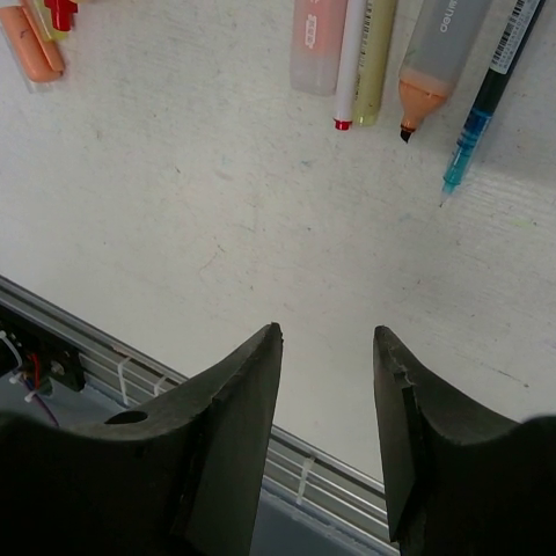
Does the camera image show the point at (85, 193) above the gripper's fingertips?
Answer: Yes
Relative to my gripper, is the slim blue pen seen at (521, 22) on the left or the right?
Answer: Right
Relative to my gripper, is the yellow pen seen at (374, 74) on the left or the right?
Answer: Right
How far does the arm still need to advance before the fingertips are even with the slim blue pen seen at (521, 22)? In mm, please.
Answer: 101 mm
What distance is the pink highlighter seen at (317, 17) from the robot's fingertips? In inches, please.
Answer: 5 in
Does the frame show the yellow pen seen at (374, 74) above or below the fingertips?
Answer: Above
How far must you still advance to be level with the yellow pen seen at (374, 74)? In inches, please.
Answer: 5 in
